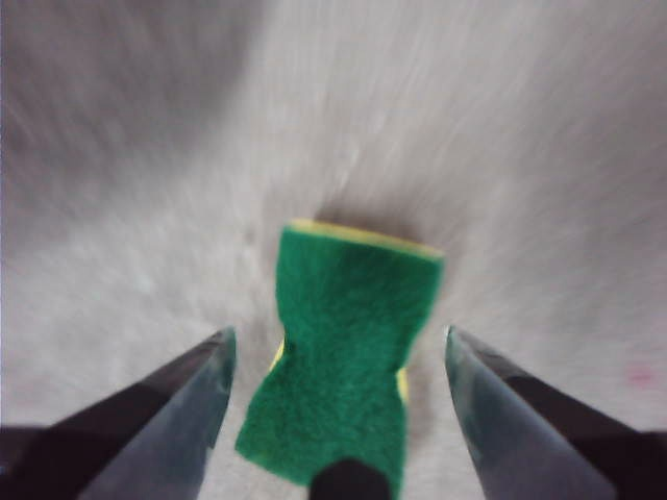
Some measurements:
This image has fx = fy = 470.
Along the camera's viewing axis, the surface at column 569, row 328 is 209 mm out.
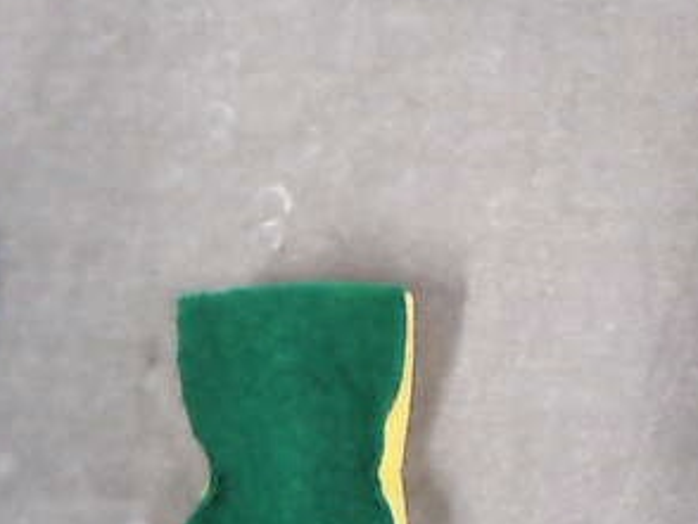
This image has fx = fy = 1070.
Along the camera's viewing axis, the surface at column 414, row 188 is 341 mm out.
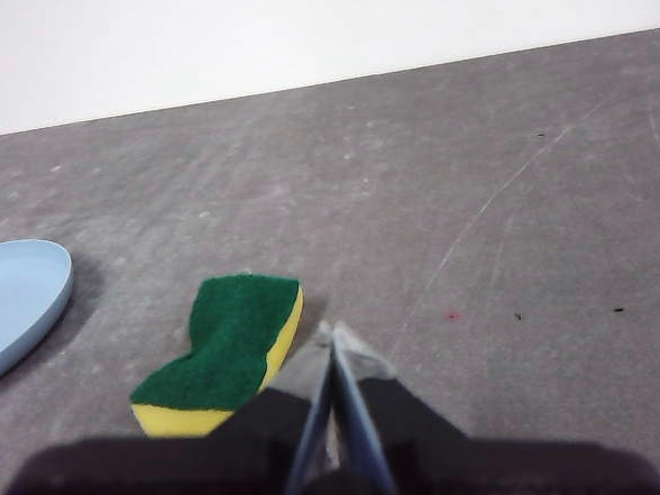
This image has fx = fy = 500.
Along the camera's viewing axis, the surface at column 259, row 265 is 394 mm out.
